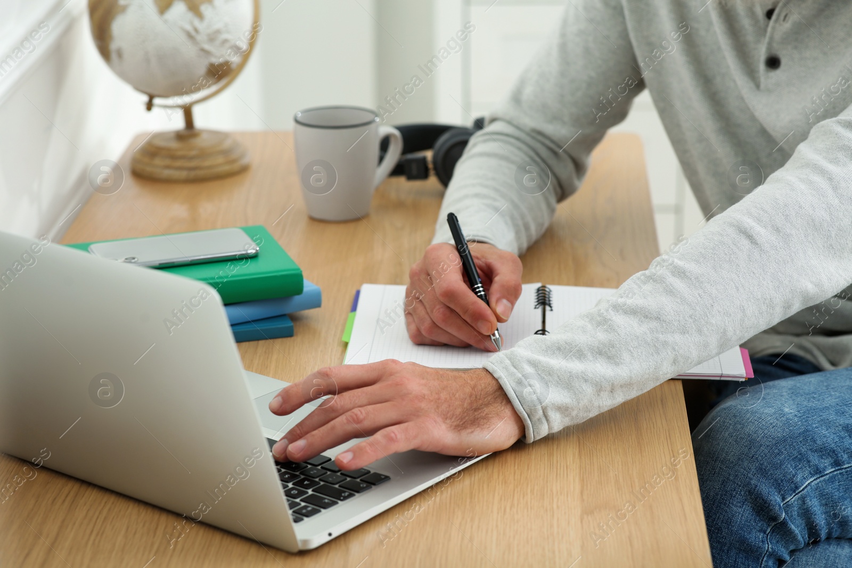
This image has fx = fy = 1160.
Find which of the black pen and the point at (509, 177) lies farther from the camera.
The point at (509, 177)
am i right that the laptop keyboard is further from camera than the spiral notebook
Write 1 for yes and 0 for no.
0
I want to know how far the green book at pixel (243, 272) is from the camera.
93.9 cm
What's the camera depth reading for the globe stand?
128.0 cm
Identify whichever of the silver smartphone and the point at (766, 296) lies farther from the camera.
The silver smartphone
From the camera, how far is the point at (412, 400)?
78.5 cm
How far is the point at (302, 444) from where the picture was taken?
76.4 cm
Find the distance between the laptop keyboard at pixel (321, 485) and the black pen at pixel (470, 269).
26.7 cm
